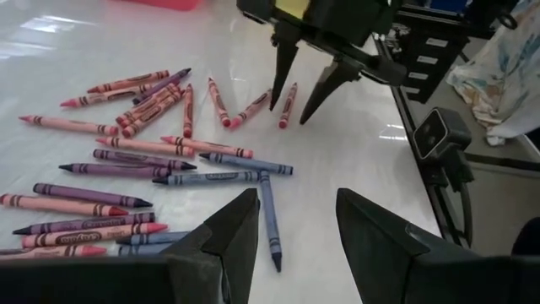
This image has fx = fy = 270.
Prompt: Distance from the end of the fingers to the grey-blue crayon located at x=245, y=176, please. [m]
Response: ~0.151 meters

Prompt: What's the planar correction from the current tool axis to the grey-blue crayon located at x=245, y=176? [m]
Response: left 0.036 meters, then down 0.051 meters

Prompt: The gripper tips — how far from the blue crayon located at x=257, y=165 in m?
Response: ~0.164 meters

